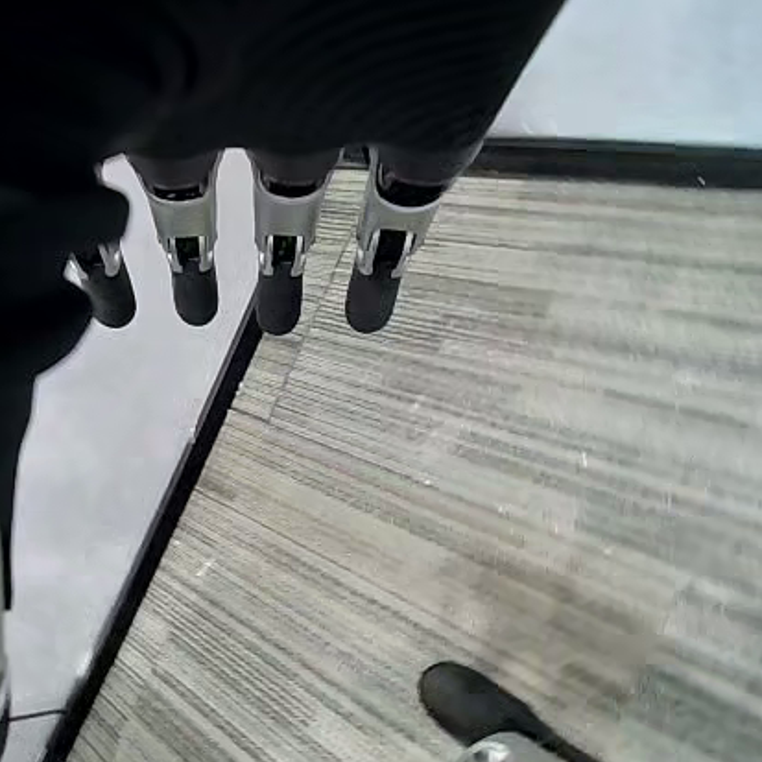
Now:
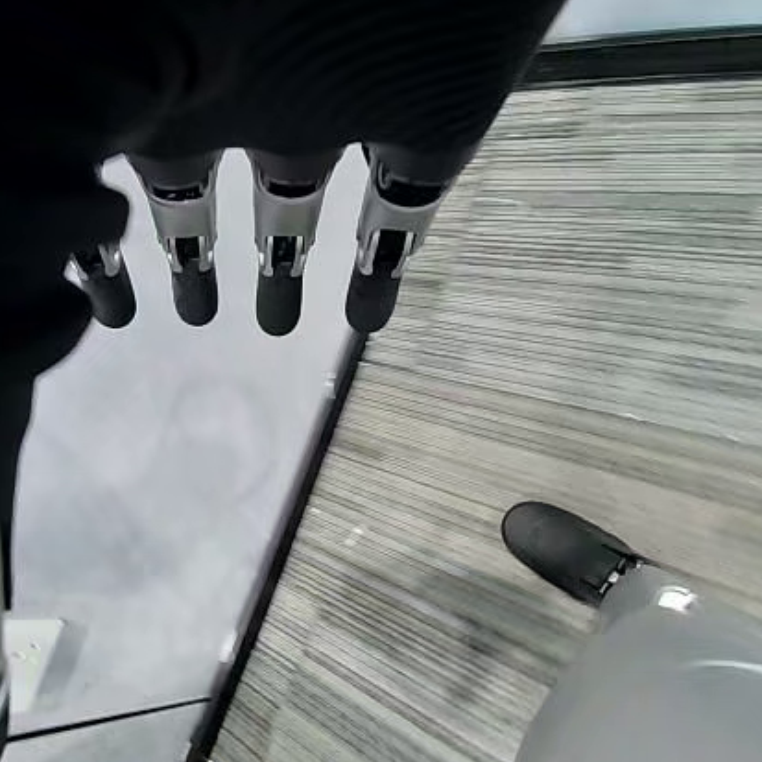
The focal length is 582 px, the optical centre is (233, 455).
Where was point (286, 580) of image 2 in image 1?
[146, 604]
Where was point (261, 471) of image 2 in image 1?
[114, 507]
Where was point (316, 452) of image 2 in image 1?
[177, 490]
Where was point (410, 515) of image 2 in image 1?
[250, 552]
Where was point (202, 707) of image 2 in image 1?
[56, 718]
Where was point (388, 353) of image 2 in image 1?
[250, 403]
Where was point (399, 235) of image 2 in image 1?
on the gripper
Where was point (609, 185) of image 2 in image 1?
[437, 269]
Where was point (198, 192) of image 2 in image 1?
on the gripper
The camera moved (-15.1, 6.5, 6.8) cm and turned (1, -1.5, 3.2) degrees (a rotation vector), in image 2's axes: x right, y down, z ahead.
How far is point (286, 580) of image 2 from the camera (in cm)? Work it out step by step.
Match in image 1: (146, 604)
Lens distortion: small
With the camera's turn undone = (146, 604) rotated by (-1, 1.5, -3.2) degrees = (170, 619)
Parallax in x = 170 - 286 = -116 px
Pixels from centre = 170 - 233 = -63 px
Depth = (focal length · move right - pixels from centre · move ahead) / parallax = (582 · (-15.1) - (-63) · 6.8) / (-116) = (-8788.2 - (-428.4)) / (-116) = -8359.8 / (-116) = 72.1 cm
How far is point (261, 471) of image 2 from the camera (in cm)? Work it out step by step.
Match in image 1: (114, 507)
Lens distortion: small
With the camera's turn undone = (114, 507) rotated by (-1, 1.5, -3.2) degrees = (133, 523)
Parallax in x = 133 - 261 = -128 px
Pixels from centre = 133 - 233 = -100 px
Depth = (focal length · move right - pixels from centre · move ahead) / parallax = (582 · (-15.1) - (-100) · 6.8) / (-128) = (-8788.2 - (-680)) / (-128) = -8108.2 / (-128) = 63.3 cm
